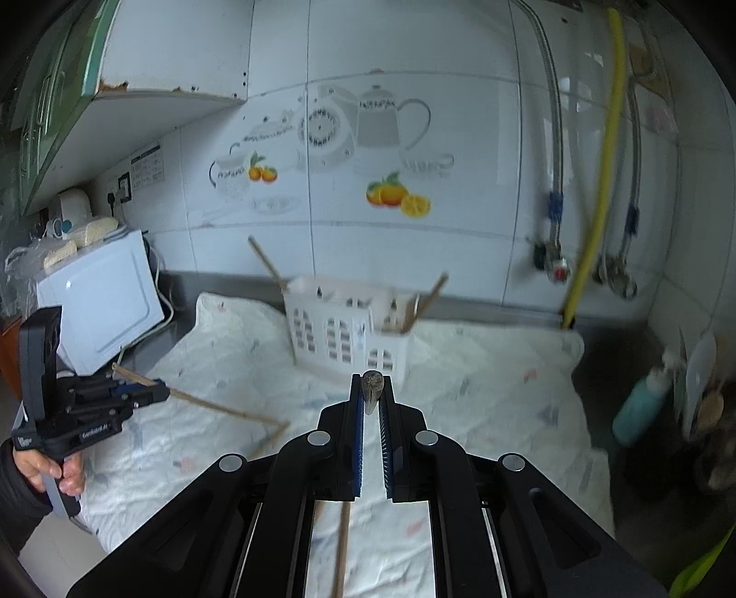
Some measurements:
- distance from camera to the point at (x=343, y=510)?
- about 0.251 meters
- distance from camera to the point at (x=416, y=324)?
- about 0.457 meters
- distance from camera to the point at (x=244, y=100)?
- about 0.370 meters
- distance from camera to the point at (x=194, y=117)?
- about 0.392 meters
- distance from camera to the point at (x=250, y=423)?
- about 0.356 meters
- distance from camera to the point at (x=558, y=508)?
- about 0.044 meters
